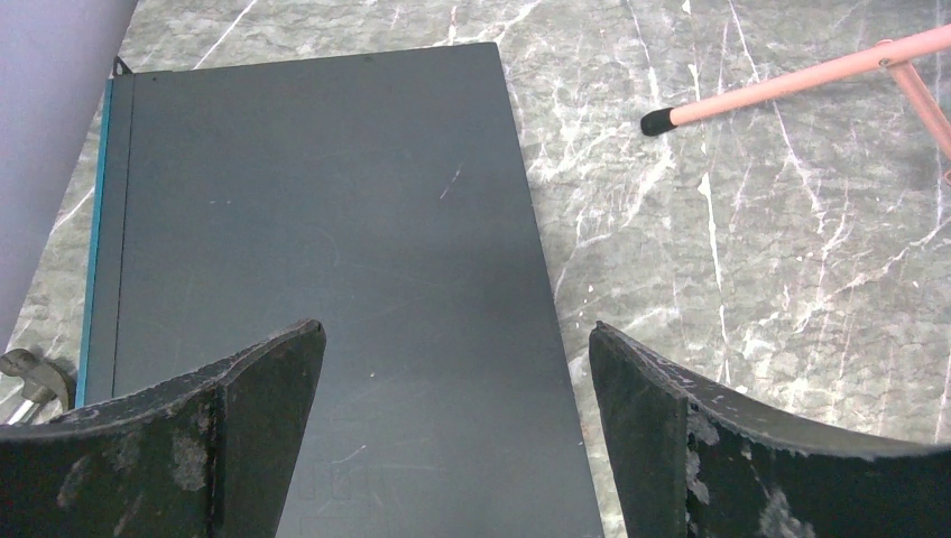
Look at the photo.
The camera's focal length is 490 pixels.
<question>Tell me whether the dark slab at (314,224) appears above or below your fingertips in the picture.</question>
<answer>above</answer>
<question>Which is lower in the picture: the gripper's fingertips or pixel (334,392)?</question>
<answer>pixel (334,392)</answer>
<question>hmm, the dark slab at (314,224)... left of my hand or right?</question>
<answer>left</answer>
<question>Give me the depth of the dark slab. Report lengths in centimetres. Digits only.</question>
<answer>32.1</answer>
